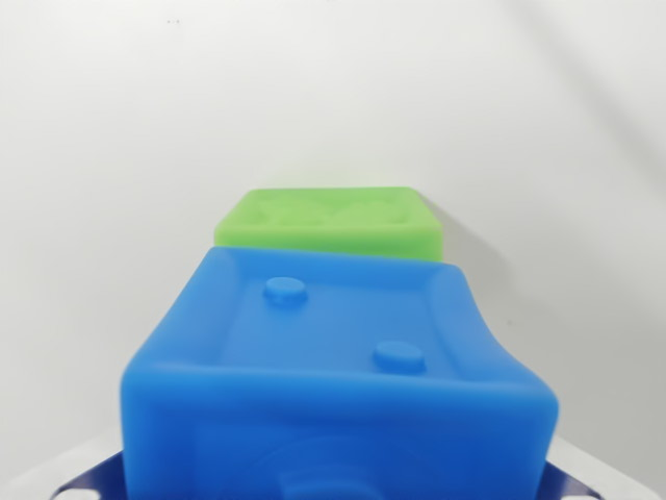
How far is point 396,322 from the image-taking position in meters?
0.09

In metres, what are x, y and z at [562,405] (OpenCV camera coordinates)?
(0.078, 0.055, 0.189)

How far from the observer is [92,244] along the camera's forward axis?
0.17m

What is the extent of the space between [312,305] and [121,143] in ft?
0.34

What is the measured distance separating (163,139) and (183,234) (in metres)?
0.03

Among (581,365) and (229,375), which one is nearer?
(229,375)

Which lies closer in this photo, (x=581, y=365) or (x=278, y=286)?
(x=278, y=286)

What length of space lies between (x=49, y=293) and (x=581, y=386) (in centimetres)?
18.4

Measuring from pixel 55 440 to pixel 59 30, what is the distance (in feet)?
0.45

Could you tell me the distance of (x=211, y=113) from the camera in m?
0.16

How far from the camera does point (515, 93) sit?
15.8 centimetres

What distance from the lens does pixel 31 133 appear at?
16.0cm

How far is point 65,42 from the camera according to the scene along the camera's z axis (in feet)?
0.50

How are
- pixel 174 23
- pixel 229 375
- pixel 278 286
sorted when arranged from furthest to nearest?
pixel 174 23, pixel 278 286, pixel 229 375

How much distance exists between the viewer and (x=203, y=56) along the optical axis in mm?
154

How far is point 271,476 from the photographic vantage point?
71mm

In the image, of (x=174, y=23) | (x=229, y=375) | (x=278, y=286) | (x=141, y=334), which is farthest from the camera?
(x=141, y=334)

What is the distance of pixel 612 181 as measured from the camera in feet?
0.55

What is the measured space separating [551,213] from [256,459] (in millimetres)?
132

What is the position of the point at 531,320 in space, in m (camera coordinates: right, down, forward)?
(0.064, 0.023, 0.179)

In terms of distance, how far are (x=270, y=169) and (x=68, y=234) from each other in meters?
0.07

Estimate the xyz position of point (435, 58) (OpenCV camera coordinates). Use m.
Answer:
(0.027, -0.056, 0.155)

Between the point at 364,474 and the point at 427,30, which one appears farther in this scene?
the point at 427,30
